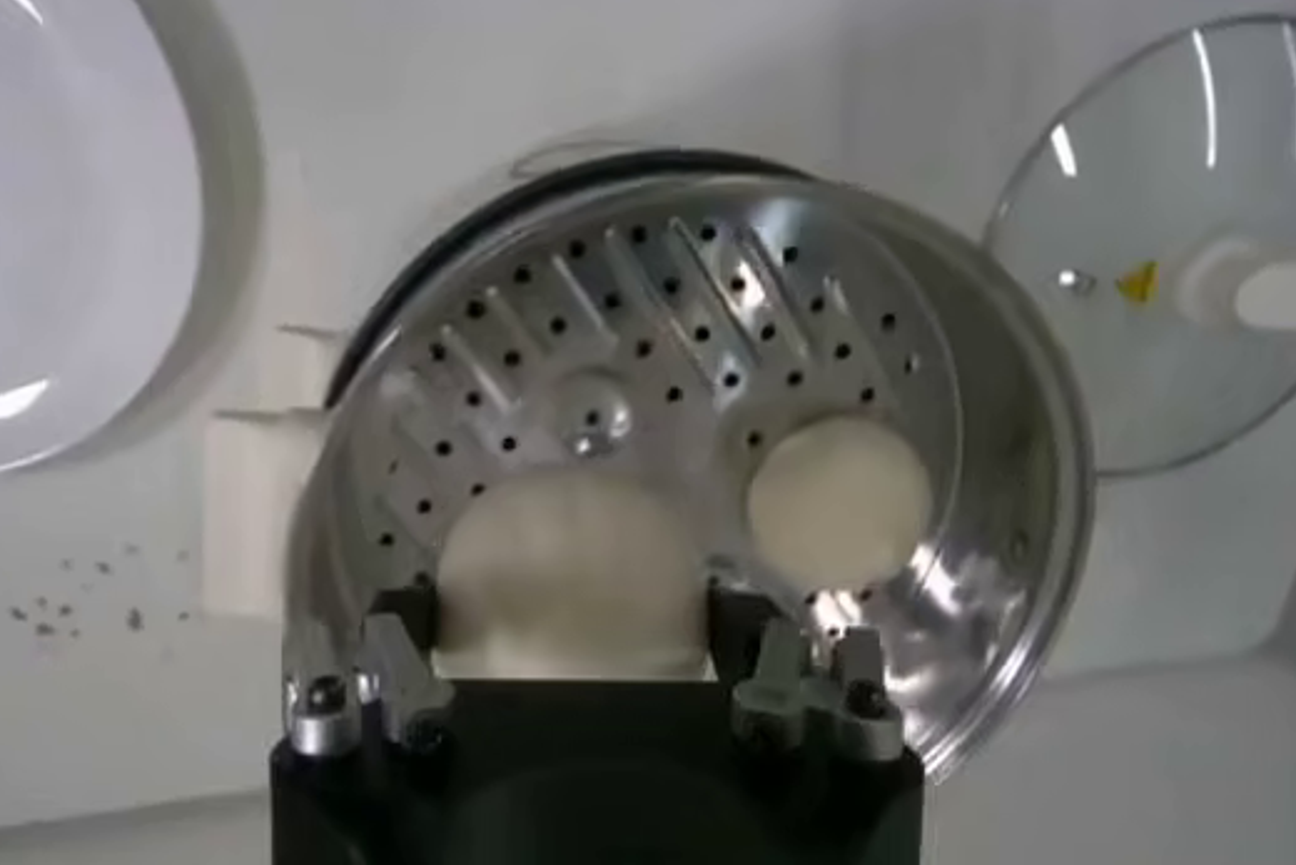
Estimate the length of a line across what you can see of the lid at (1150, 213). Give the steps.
Real size: about 28.5 cm
Opposite edges: (1150, 46), (1150, 472)
Apparent size = 472 - 46 = 426 px
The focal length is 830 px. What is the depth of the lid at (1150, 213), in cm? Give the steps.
Depth = focal length * real size / apparent size = 830 * 28.5 / 426 = 55.5 cm
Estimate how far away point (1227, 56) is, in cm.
47.9
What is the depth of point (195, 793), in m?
0.573
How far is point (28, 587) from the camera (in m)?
0.501
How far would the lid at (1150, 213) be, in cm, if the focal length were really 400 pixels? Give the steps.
Depth = focal length * real size / apparent size = 400 * 28.5 / 426 = 26.8 cm
